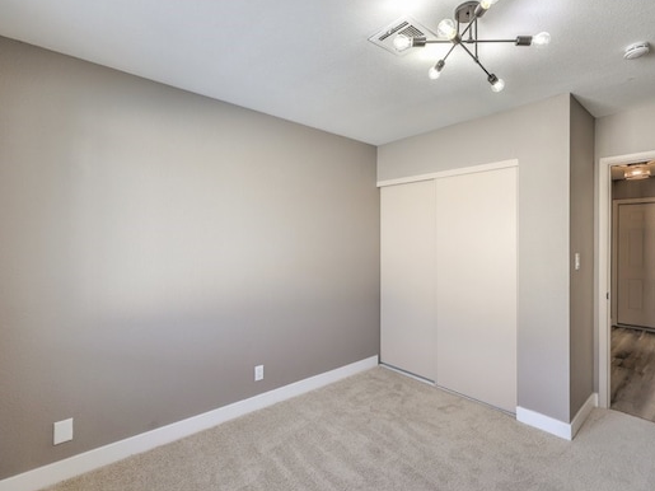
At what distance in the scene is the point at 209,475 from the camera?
2.06m

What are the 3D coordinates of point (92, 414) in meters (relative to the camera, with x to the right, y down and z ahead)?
(-1.40, 1.01, 2.13)

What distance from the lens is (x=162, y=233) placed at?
2.37 m

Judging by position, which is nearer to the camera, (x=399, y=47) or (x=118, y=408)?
(x=399, y=47)

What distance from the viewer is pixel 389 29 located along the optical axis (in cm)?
164

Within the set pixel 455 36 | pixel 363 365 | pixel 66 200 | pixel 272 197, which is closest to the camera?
pixel 455 36

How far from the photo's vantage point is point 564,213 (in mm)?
2298

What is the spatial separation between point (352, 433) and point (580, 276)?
2.05 metres

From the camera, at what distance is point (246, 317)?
2.75m

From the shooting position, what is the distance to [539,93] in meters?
2.30

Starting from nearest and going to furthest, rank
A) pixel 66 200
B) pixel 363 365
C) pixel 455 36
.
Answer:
pixel 455 36
pixel 66 200
pixel 363 365

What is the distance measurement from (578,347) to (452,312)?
37.8 inches

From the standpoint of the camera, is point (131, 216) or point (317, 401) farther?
point (317, 401)

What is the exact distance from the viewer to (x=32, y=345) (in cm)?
196

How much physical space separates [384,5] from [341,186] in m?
1.95

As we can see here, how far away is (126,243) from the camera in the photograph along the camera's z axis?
2.24 metres

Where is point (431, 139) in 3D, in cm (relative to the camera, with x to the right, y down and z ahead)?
(100, -100, 317)

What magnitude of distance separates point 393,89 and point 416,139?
107 cm

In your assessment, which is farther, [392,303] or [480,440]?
[392,303]

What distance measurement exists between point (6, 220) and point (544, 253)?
3313mm

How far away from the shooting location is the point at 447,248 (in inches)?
120

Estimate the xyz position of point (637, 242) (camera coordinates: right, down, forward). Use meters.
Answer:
(4.58, -0.05, 4.76)

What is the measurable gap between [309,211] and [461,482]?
2266 millimetres
